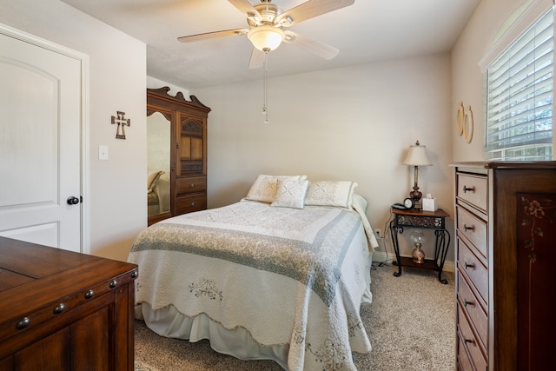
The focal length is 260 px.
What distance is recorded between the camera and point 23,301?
0.53 metres

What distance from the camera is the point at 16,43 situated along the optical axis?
1752 mm

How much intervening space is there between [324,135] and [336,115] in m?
0.29

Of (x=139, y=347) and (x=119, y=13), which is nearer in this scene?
(x=139, y=347)

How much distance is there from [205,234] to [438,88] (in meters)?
2.92

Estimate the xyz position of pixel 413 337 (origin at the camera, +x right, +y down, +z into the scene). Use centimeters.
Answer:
(92, 103, 177)

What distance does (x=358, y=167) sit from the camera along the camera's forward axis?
3254 mm

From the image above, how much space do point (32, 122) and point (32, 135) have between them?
0.09 meters

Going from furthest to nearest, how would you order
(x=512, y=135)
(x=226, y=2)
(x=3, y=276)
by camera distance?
(x=226, y=2), (x=512, y=135), (x=3, y=276)

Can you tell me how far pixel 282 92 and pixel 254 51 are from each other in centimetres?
162

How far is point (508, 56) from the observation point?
1.59 meters

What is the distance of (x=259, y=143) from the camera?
151 inches

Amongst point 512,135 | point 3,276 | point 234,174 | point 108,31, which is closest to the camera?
point 3,276

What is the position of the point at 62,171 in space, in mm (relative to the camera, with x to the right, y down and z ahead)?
(-1669, -108, 2018)

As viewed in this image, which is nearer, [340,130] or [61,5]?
[61,5]

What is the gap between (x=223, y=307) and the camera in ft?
5.08

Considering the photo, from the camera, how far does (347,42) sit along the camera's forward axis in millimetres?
2602

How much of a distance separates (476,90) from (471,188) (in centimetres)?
176

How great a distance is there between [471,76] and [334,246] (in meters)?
1.97

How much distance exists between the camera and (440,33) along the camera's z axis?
8.02 ft

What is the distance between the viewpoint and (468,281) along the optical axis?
978mm

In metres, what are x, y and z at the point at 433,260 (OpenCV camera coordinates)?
(1.72, 0.82, 2.86)

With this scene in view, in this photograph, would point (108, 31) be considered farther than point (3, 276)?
Yes
